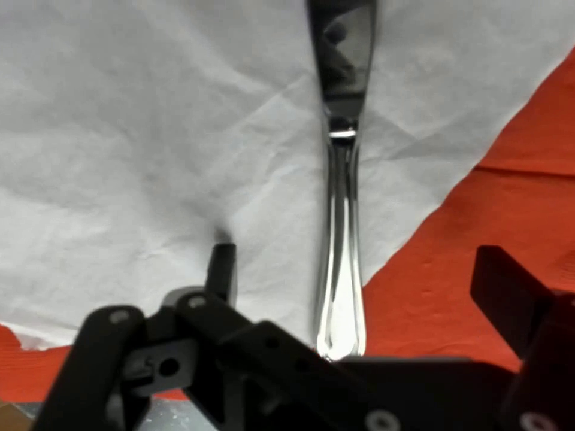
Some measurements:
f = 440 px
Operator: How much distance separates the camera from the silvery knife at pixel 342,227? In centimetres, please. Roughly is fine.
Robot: approximately 16 centimetres
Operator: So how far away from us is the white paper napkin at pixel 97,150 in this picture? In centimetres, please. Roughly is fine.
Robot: approximately 13 centimetres
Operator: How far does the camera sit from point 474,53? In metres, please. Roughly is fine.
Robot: approximately 0.13 metres
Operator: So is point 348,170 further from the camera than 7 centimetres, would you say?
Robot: yes
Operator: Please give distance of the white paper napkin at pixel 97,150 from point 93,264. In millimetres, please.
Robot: approximately 44 millimetres
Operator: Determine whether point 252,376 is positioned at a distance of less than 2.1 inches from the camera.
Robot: no
